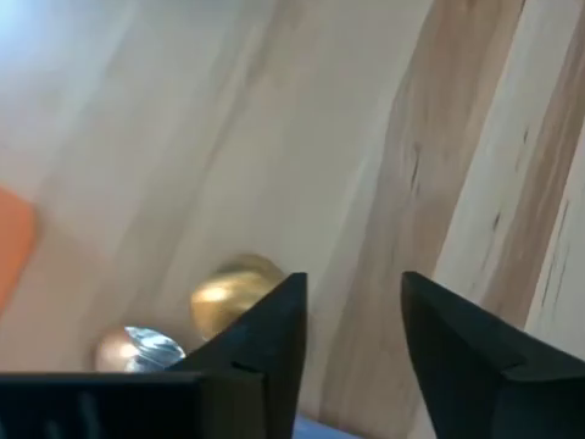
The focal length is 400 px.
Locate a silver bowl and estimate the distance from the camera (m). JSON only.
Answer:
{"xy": [137, 348], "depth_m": 0.169}

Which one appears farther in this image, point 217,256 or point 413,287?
point 217,256

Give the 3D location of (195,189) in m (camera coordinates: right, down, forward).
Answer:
(-0.044, -0.014, 0.185)

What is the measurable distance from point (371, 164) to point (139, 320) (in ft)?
0.406

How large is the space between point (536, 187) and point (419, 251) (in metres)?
0.064

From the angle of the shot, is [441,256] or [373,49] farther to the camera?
[373,49]

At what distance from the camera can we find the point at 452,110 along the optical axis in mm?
186

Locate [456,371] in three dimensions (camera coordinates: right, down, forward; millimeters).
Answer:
(30, 28, 71)

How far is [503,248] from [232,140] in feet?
0.441

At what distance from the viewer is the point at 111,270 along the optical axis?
180 mm

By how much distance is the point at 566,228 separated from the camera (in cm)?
17.1

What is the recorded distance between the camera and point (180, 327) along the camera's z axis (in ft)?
0.566

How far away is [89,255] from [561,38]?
25.1 centimetres

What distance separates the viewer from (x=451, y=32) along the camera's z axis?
0.638 ft

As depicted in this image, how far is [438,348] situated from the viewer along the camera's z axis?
78 millimetres

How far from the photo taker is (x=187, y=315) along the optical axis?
17.3cm

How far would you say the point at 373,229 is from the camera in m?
0.176

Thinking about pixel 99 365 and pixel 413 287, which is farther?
pixel 99 365

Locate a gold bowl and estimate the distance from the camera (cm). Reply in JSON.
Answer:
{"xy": [234, 299], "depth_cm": 16.9}
